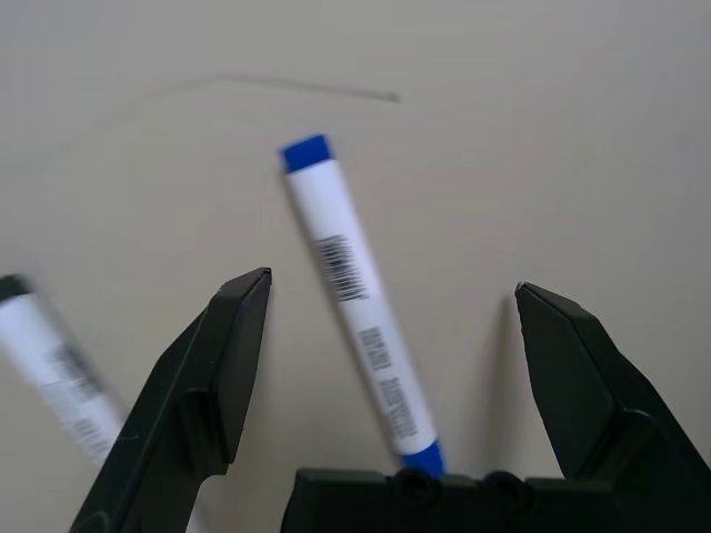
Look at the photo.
How far back from the lens is point (338, 373)?
Answer: 140 millimeters.
Using depth, how far is point (338, 373) from point (380, 337)?
Answer: 23 millimeters.
How far is point (443, 339) from where the picture was taken?
Answer: 139 millimeters.
At what distance from the camera does point (413, 320) appear?
Answer: 137 millimeters.
